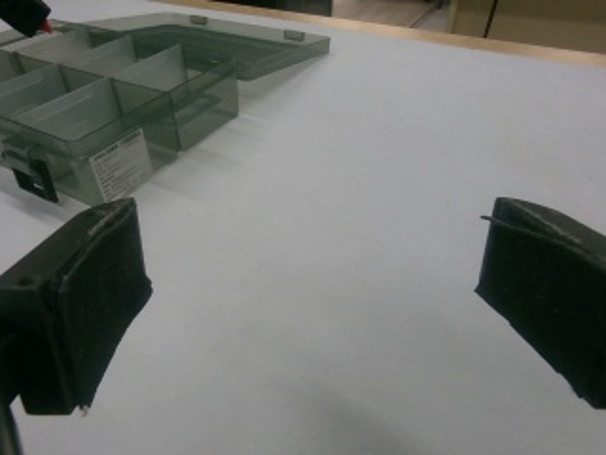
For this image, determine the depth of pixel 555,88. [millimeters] Approx. 313 mm
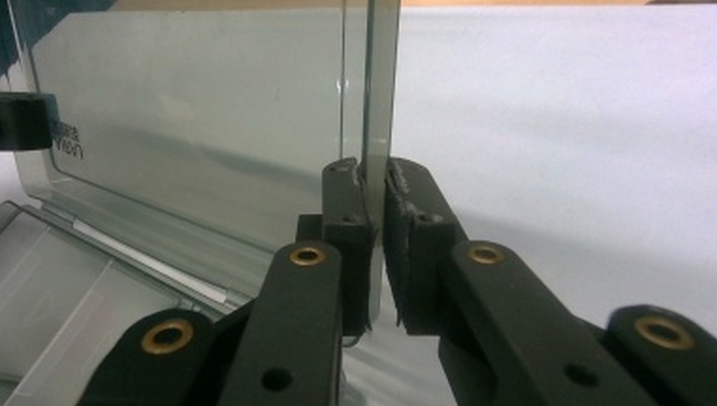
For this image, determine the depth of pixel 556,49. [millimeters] Approx. 194 mm
